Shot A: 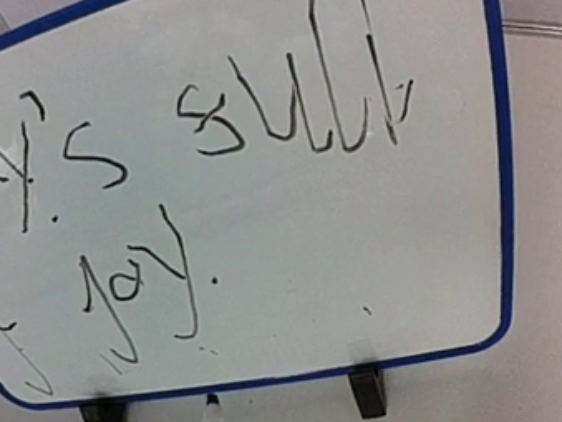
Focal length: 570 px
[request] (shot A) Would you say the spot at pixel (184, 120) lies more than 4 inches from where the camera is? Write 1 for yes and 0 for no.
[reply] 1
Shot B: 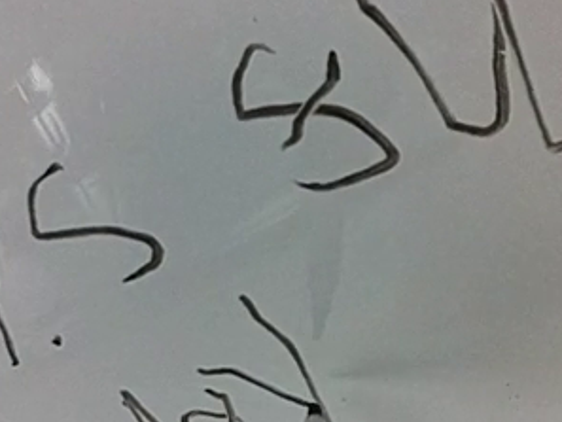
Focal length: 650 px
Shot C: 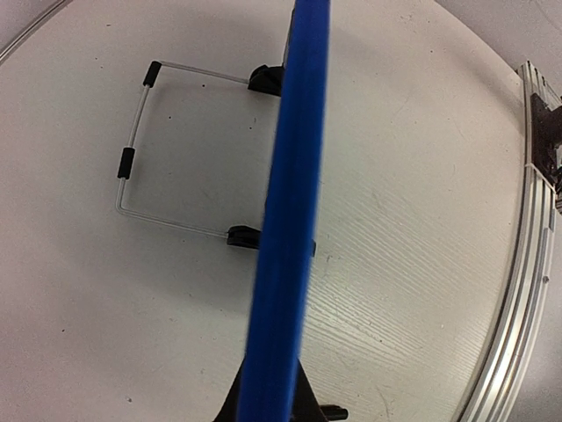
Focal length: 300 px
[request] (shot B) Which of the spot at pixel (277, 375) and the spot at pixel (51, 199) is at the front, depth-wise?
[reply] the spot at pixel (51, 199)
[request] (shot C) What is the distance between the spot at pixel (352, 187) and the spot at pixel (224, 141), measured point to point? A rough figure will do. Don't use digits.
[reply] five inches
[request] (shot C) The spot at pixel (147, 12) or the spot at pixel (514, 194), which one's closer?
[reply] the spot at pixel (147, 12)
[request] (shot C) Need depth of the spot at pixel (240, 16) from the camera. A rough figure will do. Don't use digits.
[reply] thirteen inches
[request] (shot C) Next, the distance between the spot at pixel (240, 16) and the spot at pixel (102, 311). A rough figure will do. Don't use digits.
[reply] fourteen inches
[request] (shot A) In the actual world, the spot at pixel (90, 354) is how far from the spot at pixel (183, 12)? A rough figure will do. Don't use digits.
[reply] seven inches
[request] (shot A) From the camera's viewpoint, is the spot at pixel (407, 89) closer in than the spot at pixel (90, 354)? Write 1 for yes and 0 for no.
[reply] 1
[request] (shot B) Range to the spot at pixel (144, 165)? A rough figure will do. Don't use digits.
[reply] five inches
